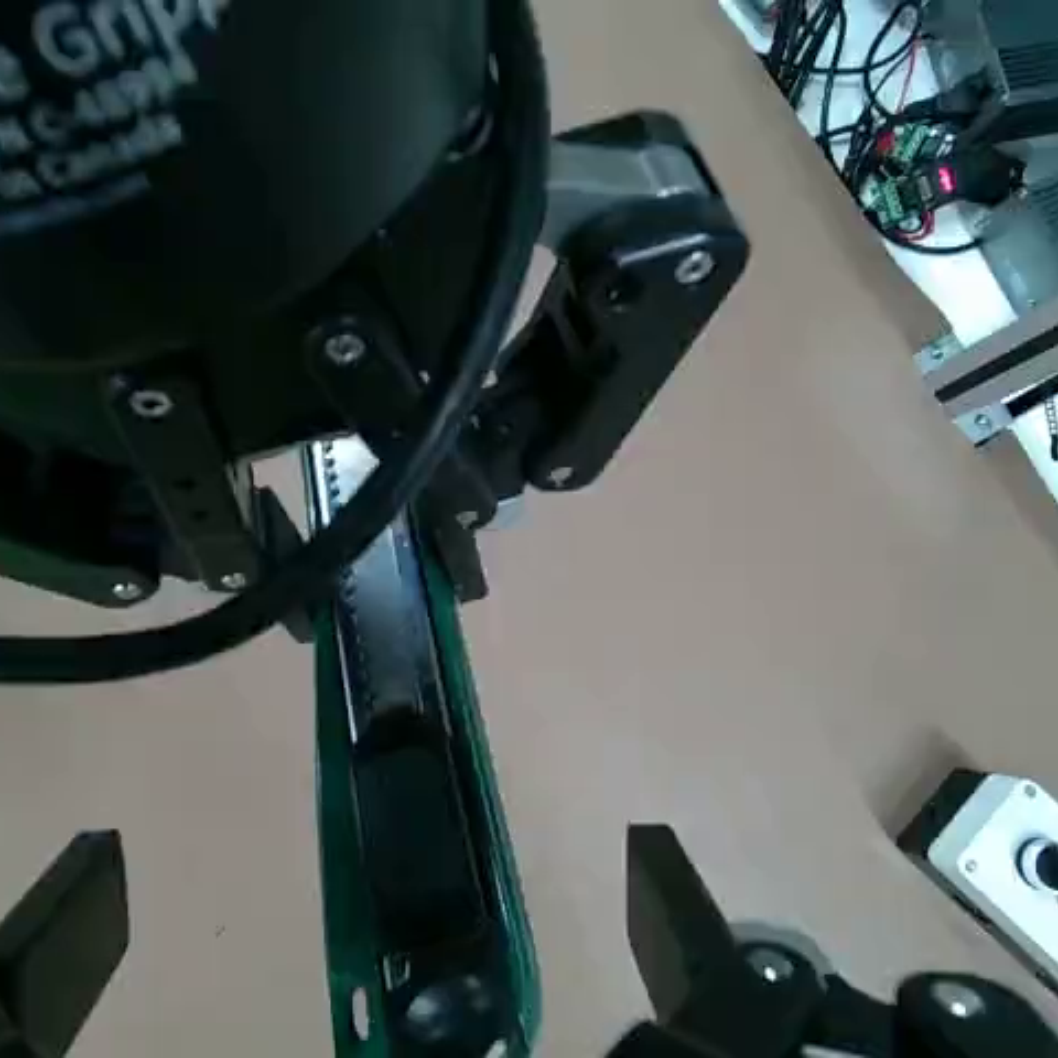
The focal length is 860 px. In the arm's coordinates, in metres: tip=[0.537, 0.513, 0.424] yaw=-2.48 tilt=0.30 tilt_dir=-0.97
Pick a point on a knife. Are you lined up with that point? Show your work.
Knife: pixel (408, 838)
Spot straight below the gripper: (383, 831)
Error right in the image: about 0.005 m
Error up in the image: about 0.001 m
Image right, in the arm's axes = (cos(yaw), sin(yaw)) = (cos(-2.48), sin(-2.48)) = (-0.789, -0.614)
Image up, in the arm's axes = (-sin(yaw), cos(yaw)) = (0.614, -0.789)
Move = error right * image right + error up * image up = 0.005 * (-0.789, -0.614) + 0.001 * (0.614, -0.789) = (-0.003, -0.004) m
Goal = tip + move = (0.537, 0.513) + (-0.003, -0.004) = (0.534, 0.509) m
Length of the move = sqrt((-0.003)^2 + (-0.004)^2) = 0.005 m
Lined up (within 0.02 m)? 0.005 < 0.02, so yes
